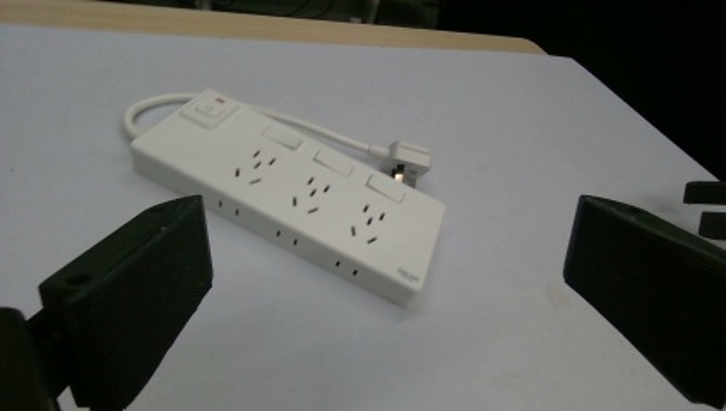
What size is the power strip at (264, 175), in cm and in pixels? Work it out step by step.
Physical span ≈ 21.1 cm
Opposite edges: (158, 122), (431, 259)
Span in pixels = √((431 - 158)² + (259 - 122)²) = 305 px
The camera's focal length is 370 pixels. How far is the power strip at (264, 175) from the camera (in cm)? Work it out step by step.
Distance = focal length · physical span / span in pixels = 370 · 21.1 / 305 = 25.6 cm
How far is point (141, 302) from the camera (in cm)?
6.5
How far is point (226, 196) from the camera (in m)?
0.239
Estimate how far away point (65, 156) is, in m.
0.249
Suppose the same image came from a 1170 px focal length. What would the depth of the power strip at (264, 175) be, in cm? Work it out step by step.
Distance = focal length · physical span / span in pixels = 1170 · 21.1 / 305 = 80.9 cm
